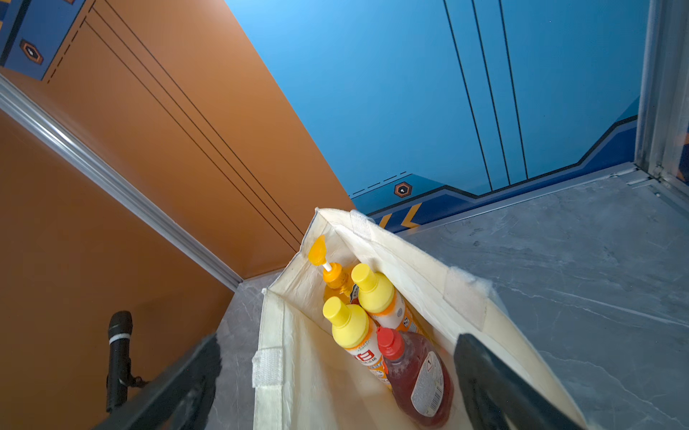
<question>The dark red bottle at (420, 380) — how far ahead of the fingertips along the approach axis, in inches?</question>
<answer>4.8 in</answer>
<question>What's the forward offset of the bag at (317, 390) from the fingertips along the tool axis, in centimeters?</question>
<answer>12.9 cm</answer>
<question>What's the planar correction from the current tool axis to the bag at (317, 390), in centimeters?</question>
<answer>2.9 cm left and 26.5 cm down</answer>
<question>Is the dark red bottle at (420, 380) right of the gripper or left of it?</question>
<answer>right</answer>
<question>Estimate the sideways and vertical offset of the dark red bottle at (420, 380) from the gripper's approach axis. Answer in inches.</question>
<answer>4.1 in right and 9.0 in down</answer>
